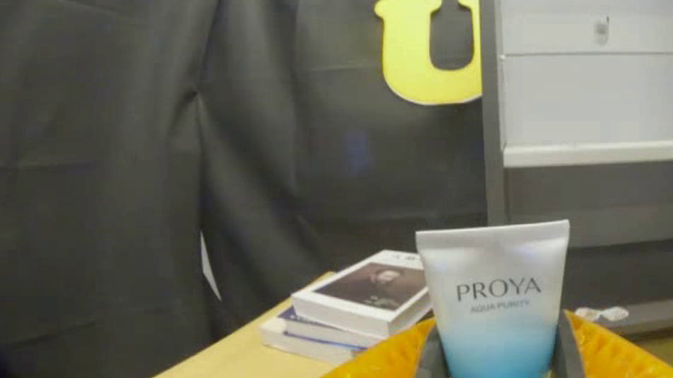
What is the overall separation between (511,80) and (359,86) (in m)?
0.428

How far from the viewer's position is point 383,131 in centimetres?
91.5

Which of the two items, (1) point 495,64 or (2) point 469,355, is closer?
(2) point 469,355

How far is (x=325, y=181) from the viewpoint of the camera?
1.002 metres

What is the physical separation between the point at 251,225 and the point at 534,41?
35.46 inches

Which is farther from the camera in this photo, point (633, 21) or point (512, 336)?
point (633, 21)

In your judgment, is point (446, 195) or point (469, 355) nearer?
point (469, 355)

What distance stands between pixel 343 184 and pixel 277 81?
364 millimetres

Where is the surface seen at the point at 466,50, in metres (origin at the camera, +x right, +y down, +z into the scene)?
(0.290, -0.372, 0.817)

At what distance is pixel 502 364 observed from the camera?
4.41 inches

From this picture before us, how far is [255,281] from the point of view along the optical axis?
115.4 centimetres

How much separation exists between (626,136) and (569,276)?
30.4 cm

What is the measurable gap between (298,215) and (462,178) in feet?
1.514

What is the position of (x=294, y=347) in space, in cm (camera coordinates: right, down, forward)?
(-9.6, 29.6, 60.8)

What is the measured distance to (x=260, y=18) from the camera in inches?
40.02

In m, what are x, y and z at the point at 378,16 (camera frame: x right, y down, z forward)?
(0.080, -0.490, 0.895)

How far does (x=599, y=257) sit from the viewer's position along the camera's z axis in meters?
0.493

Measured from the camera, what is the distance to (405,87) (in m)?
0.872

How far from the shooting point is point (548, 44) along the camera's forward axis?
543mm

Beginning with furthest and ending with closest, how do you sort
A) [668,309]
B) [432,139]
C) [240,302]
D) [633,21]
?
[240,302], [432,139], [633,21], [668,309]

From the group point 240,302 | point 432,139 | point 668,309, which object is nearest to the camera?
point 668,309

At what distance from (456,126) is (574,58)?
0.346 m

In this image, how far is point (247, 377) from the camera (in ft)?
1.772
